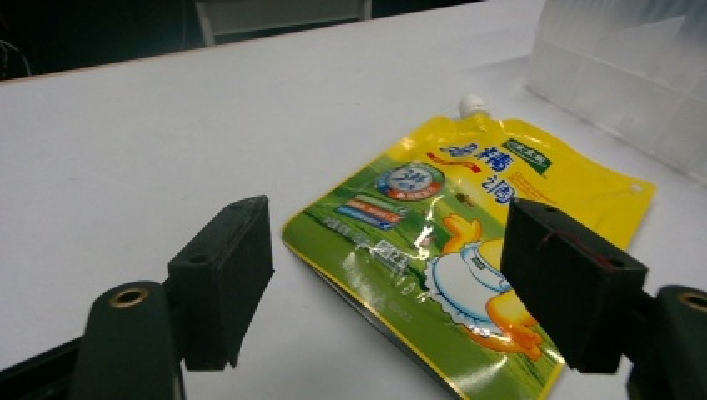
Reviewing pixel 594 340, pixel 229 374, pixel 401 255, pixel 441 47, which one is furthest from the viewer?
pixel 441 47

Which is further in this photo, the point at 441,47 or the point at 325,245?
the point at 441,47

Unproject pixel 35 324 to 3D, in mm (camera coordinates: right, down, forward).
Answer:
(-149, 58, 169)

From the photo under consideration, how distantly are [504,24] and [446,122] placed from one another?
1.030 feet

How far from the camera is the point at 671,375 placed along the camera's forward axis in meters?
0.054

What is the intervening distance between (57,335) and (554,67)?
391mm

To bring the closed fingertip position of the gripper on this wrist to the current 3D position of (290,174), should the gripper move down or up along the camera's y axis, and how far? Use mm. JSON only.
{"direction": "up", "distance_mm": 26}

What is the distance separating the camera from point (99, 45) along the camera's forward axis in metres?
1.386

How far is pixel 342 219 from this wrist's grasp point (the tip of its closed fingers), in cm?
9.0

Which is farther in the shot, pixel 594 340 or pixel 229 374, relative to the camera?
pixel 229 374

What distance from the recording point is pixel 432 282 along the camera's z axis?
0.171 meters

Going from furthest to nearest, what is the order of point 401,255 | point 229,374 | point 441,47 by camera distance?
point 441,47, point 401,255, point 229,374

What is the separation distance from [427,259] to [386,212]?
0.121ft

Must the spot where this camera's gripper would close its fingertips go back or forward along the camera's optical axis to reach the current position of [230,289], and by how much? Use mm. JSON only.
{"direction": "back", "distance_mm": 41}

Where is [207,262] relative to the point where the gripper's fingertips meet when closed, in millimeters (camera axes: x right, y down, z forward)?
(-36, 4, -48)

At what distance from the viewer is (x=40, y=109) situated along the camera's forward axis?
30.5 centimetres

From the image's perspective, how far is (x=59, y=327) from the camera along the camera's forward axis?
16.8cm

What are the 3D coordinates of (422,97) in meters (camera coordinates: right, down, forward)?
(0.064, -0.096, 0.336)

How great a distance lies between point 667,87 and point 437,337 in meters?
0.247

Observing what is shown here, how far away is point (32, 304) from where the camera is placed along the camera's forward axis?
17.6 cm

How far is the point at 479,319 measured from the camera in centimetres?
16.1

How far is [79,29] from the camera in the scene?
53.19 inches

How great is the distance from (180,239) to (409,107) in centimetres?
21.5

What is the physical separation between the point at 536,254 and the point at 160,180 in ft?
0.772

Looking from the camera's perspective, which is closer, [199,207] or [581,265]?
[581,265]

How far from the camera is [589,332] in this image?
0.240ft

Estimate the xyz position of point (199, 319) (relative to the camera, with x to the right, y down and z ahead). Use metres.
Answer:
(-0.029, 0.022, 0.068)
